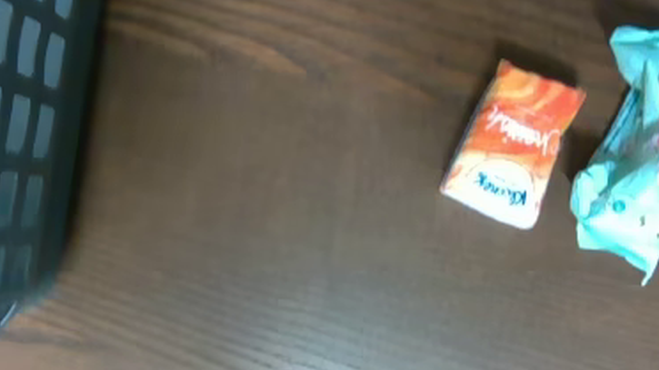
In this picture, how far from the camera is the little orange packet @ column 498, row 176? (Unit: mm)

286 millimeters

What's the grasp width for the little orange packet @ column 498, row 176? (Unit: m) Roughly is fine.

0.04 meters

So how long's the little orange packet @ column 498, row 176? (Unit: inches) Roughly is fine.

3 inches

